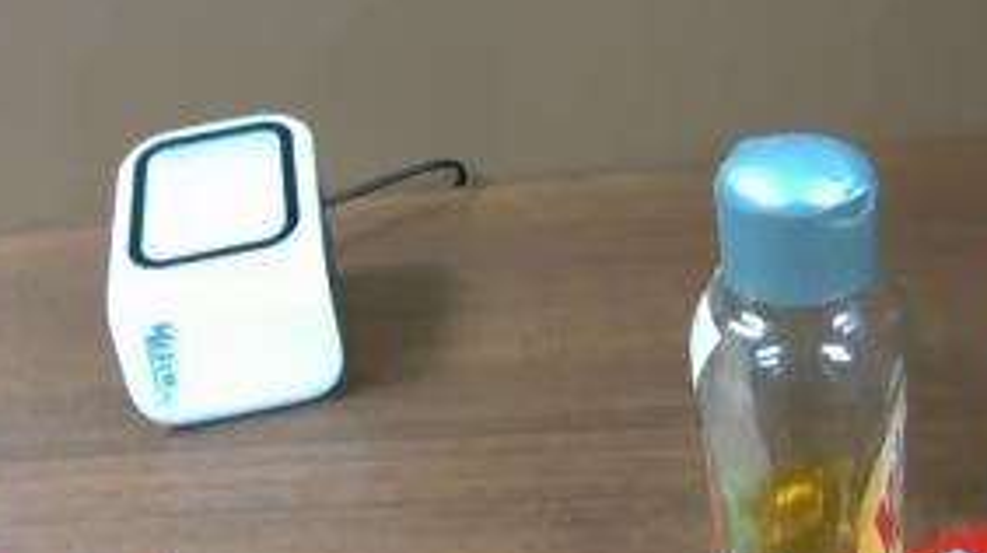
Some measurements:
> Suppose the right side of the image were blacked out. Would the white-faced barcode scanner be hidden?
no
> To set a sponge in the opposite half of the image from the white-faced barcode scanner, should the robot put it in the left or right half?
right
